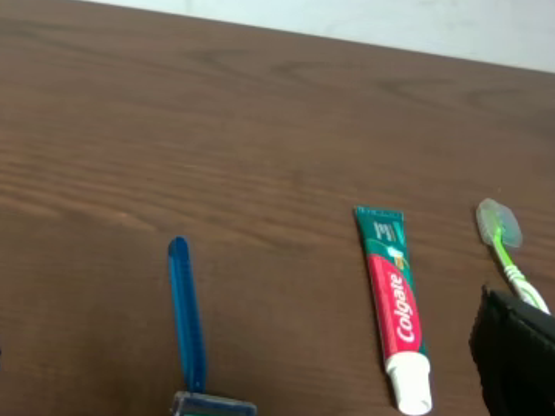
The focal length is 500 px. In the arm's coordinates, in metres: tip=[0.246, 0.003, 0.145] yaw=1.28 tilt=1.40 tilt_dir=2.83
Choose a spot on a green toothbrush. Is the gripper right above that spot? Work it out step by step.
Green toothbrush: at (501, 232)
Spot straight below the gripper: below the image
Offset right in the image ≈ 0.217 m
Offset up in the image ≈ 0.189 m
Image right, in the arm's axes = (cos(yaw), sin(yaw)) = (cos(1.28), sin(1.28)) = (0.287, 0.958)
Image up, in the arm's axes = (-sin(yaw), cos(yaw)) = (-0.958, 0.287)
Move = offset right × image right + offset up × image up = 0.217 × (0.287, 0.958) + 0.189 × (-0.958, 0.287) = (-0.119, 0.262) m
New position = tip + move = (0.246, 0.003) + (-0.119, 0.262) = (0.127, 0.265) m
Distance to move = √((-0.119)² + 0.262²) = 0.288 m
Lined up (within 0.02 m)? 0.288 ≥ 0.02, so no
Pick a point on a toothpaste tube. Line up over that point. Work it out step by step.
Toothpaste tube: at (381, 221)
Spot straight below the gripper: below the image
Offset right in the image ≈ 0.130 m
Offset up in the image ≈ 0.188 m
Image right, in the arm's axes = (cos(yaw), sin(yaw)) = (cos(1.28), sin(1.28)) = (0.287, 0.958)
Image up, in the arm's axes = (-sin(yaw), cos(yaw)) = (-0.958, 0.287)
Move = offset right × image right + offset up × image up = 0.130 × (0.287, 0.958) + 0.188 × (-0.958, 0.287) = (-0.143, 0.178) m
New position = tip + move = (0.246, 0.003) + (-0.143, 0.178) = (0.103, 0.181) m
Distance to move = √((-0.143)² + 0.178²) = 0.228 m
Lined up before the move (within 0.02 m)? 0.228 ≥ 0.02, so no
